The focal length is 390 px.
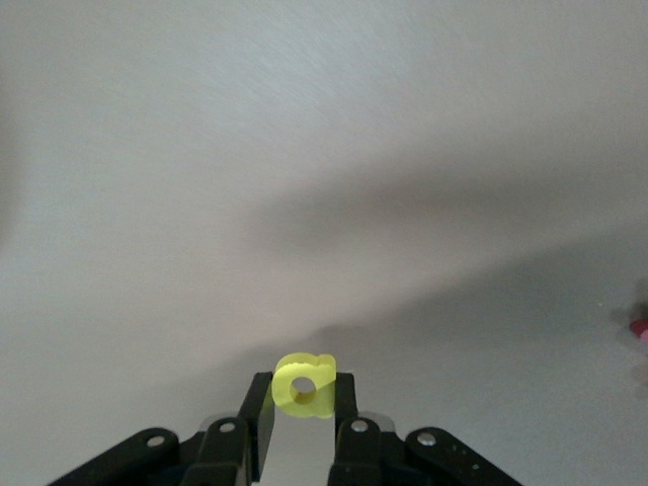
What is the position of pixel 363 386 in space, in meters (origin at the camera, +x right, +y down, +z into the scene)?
(0.019, 0.072, 0.203)

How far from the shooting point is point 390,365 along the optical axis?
0.197m

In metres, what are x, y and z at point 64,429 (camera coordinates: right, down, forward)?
(-0.160, 0.111, 0.237)

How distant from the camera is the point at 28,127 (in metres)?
0.183

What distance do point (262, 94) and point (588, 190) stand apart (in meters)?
0.142

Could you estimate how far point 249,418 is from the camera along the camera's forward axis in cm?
12.5

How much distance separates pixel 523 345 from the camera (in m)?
0.185

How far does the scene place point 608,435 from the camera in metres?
0.194

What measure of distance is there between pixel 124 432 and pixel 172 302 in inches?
3.84

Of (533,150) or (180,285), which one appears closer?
(533,150)

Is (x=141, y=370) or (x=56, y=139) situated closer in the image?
(x=56, y=139)

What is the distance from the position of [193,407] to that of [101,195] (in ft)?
0.407

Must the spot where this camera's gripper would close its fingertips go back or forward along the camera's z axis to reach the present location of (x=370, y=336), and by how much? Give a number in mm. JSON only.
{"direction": "forward", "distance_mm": 29}

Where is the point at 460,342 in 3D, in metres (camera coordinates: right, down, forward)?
(0.064, 0.046, 0.189)

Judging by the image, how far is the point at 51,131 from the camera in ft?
0.599

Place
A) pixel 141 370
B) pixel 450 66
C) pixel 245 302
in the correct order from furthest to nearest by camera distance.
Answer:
pixel 141 370, pixel 245 302, pixel 450 66

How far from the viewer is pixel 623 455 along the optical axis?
196mm

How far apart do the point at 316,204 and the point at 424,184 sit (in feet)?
0.158

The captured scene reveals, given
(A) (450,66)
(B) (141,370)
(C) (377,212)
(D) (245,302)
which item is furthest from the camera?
(B) (141,370)

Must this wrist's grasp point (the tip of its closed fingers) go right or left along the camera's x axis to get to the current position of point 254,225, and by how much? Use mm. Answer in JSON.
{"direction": "left", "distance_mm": 24}

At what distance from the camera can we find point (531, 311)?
18.0 cm

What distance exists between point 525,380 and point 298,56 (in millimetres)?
183

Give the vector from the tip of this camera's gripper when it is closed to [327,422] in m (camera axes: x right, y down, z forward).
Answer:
(0.011, 0.033, 0.048)

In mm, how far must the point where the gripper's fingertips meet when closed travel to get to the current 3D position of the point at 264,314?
48

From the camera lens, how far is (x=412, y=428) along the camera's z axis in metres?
0.207

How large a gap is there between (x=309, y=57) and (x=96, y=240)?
0.450ft

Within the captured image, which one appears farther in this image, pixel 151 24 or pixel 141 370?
pixel 141 370
